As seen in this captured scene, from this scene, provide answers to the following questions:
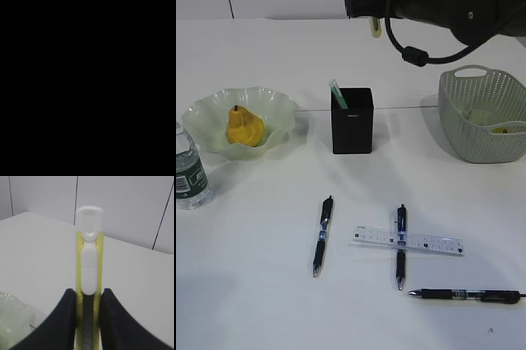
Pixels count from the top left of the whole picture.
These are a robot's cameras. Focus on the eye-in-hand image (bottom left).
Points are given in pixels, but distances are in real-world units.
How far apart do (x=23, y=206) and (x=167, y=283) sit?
85.6 centimetres

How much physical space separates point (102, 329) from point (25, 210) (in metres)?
1.093

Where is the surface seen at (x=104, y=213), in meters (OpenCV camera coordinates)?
(0.082, -0.228, 0.873)

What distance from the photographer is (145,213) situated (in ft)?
2.600

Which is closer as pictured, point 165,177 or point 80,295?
point 80,295

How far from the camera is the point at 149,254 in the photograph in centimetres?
79.4

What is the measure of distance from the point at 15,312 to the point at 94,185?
626mm

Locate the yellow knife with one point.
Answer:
(89, 257)

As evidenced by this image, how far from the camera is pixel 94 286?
0.105 meters

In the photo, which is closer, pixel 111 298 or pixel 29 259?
pixel 111 298

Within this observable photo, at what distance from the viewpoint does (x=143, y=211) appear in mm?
790

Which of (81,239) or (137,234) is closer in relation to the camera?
(81,239)

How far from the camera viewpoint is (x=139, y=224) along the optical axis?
32.49 inches

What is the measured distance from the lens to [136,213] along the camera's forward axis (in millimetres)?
808

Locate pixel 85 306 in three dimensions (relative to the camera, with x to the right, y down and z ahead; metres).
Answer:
(-0.001, 0.024, 0.109)

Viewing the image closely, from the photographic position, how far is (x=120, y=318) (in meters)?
0.084

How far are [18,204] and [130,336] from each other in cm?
114.2

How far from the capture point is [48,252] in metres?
0.728
